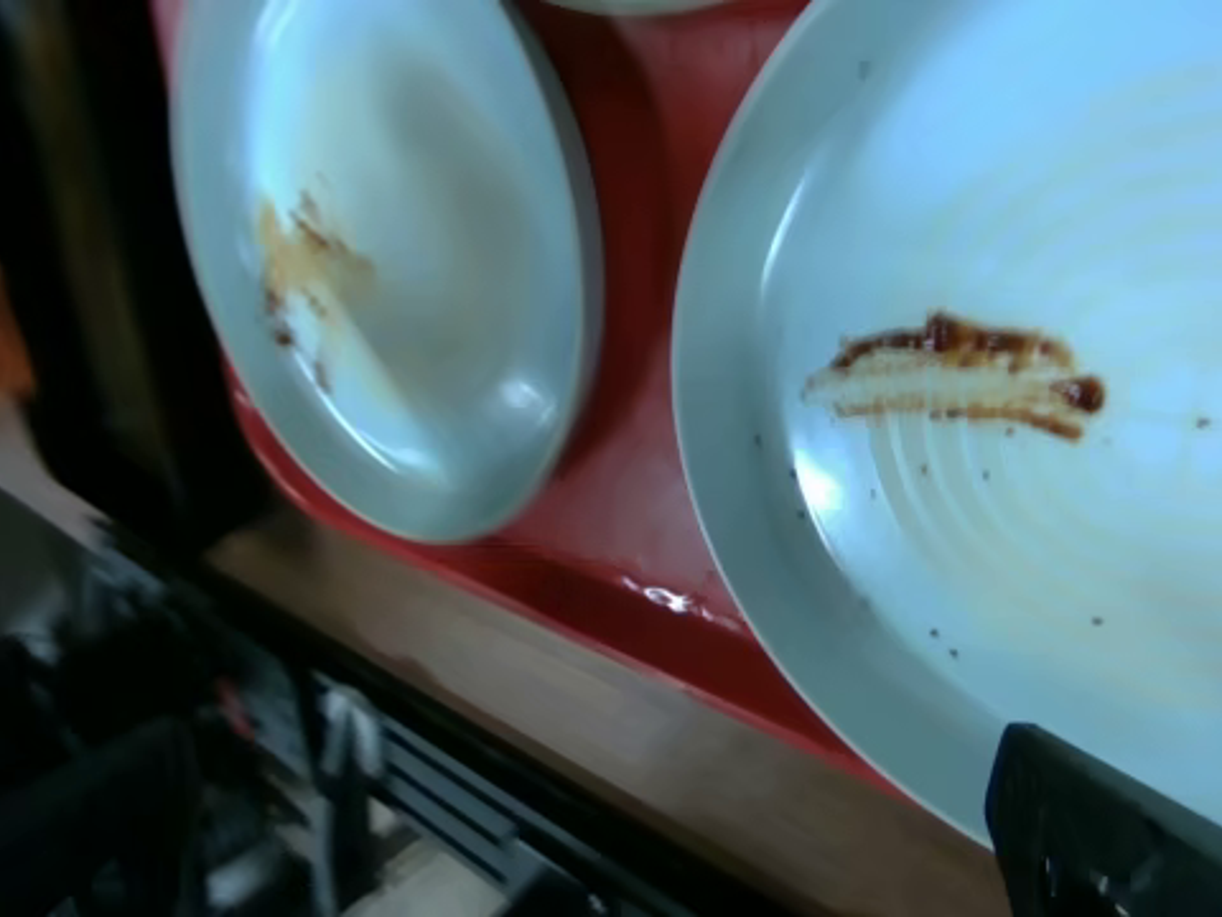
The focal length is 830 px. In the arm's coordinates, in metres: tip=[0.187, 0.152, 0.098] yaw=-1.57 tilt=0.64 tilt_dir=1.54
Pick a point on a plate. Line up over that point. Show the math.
Plate: pixel (388, 199)
Spot straight below the gripper: (906, 456)
Gap right in the image ≈ -0.163 m
Gap up in the image ≈ 0.040 m
Image right, in the arm's axes = (cos(yaw), sin(yaw)) = (cos(-1.57), sin(-1.57)) = (0.001, -1.000)
Image up, in the arm's axes = (-sin(yaw), cos(yaw)) = (1.000, 0.001)
Move = gap right * image right + gap up * image up = -0.163 * (0.001, -1.000) + 0.040 * (1.000, 0.001) = (0.040, 0.163) m
Target = tip + move = (0.187, 0.152) + (0.040, 0.163) = (0.227, 0.315) m
Length of the move = sqrt(0.040^2 + 0.163^2) = 0.168 m
Lined up before moving (within 0.02 m)? 0.168 >= 0.02, so no
